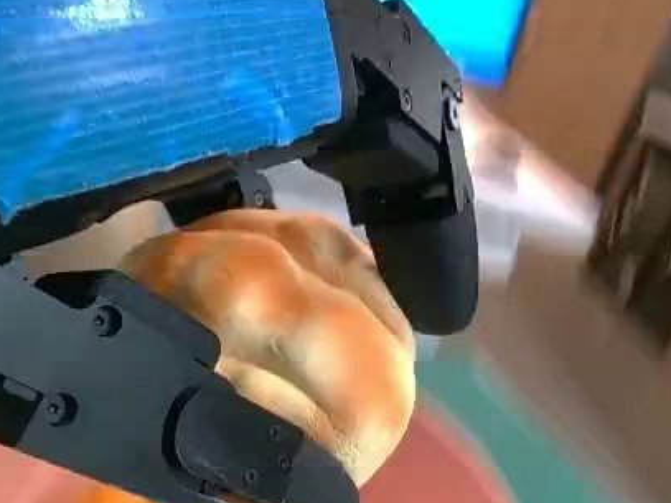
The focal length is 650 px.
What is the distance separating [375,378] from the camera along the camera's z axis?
0.415 feet

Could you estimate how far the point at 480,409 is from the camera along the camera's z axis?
1.468 ft

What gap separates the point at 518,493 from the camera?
37.2 cm

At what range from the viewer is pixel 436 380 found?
0.468 metres

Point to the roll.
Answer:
(286, 317)

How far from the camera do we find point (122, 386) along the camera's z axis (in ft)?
0.263
